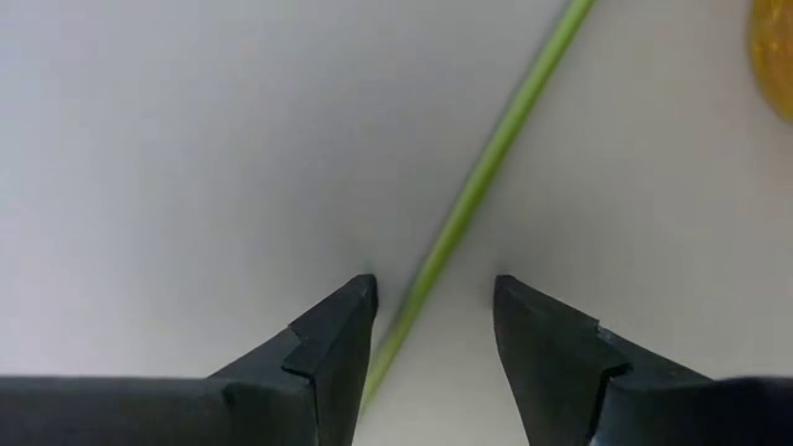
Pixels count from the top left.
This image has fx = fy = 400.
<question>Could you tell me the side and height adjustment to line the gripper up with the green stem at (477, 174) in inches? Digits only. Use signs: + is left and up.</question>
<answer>-0.4, 1.3</answer>
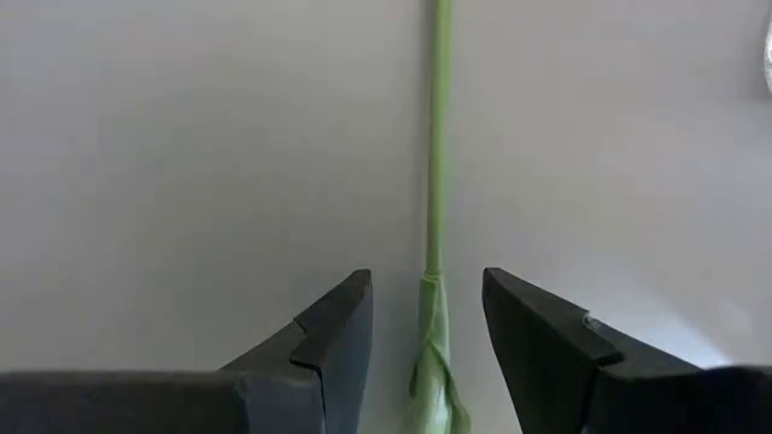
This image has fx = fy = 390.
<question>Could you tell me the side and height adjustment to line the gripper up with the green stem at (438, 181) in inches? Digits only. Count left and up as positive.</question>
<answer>-0.2, 1.0</answer>
